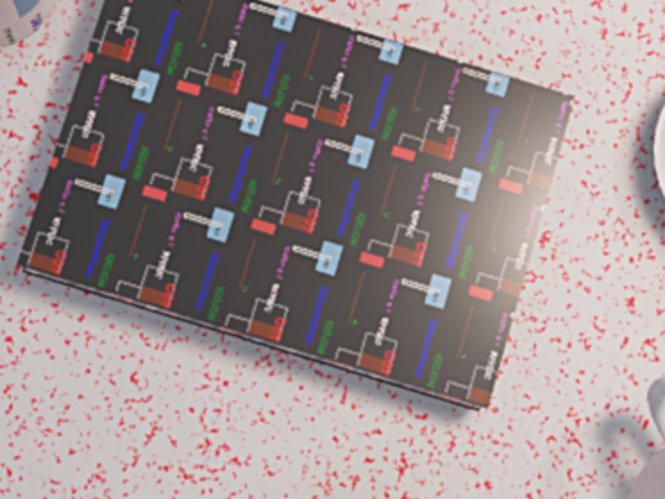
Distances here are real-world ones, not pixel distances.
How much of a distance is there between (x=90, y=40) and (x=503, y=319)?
263 mm

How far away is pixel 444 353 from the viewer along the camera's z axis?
81.0 cm

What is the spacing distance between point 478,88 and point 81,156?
0.21 metres

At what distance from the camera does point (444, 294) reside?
2.674ft

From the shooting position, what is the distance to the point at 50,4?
2.743ft

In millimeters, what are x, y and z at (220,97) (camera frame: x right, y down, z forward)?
(-58, -78, 822)

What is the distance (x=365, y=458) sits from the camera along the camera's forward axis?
82.6 centimetres

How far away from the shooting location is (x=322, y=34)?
2.727 feet

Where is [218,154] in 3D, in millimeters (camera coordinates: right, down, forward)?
(-58, -48, 818)

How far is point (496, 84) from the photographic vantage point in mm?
834

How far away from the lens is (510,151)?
829 millimetres

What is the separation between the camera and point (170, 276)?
80.6 cm

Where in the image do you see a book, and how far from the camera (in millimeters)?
(299, 185), 818 millimeters
